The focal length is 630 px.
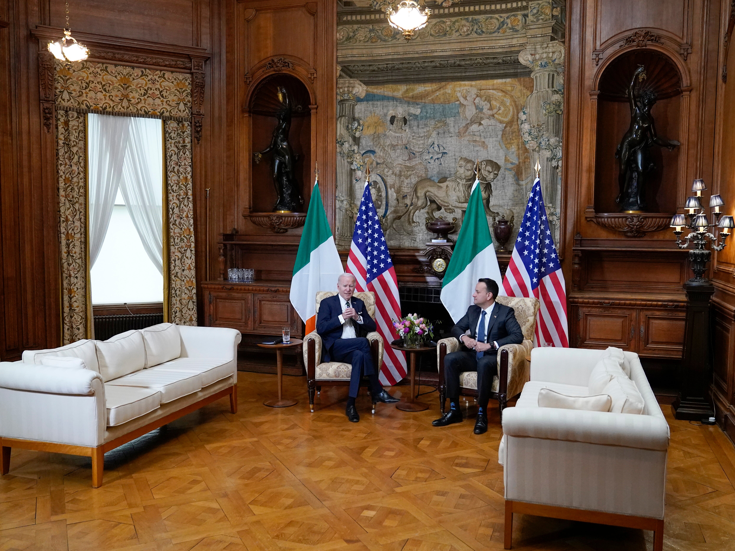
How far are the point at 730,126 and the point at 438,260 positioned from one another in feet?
9.97

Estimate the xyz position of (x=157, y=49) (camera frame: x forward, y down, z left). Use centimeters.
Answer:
(759, -270, 251)

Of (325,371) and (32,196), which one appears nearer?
(325,371)

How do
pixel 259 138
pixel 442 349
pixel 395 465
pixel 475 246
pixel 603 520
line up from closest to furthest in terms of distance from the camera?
pixel 603 520, pixel 395 465, pixel 442 349, pixel 475 246, pixel 259 138

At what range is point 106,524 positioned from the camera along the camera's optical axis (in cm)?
350

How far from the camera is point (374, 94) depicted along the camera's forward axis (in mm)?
7507

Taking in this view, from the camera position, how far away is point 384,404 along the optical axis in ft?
19.9

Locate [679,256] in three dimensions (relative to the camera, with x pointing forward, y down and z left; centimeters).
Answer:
(670, -21, -332)

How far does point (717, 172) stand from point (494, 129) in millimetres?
2308

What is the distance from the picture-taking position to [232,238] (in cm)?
801

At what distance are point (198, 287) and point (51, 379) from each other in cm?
406

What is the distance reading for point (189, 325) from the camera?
797 cm

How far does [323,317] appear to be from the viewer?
19.6 ft

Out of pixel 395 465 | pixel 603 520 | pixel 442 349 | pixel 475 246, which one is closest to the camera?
pixel 603 520

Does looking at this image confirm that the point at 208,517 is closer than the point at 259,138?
Yes

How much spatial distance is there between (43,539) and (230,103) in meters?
5.84

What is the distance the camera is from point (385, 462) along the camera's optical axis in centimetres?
446

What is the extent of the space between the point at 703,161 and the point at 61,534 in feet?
21.3

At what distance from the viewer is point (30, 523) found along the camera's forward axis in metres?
3.49

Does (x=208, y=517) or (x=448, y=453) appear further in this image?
(x=448, y=453)

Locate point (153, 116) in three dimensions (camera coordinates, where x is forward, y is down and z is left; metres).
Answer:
(7.70, -1.93, 2.60)

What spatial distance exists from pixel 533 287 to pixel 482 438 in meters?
1.96

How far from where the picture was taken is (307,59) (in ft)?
25.2
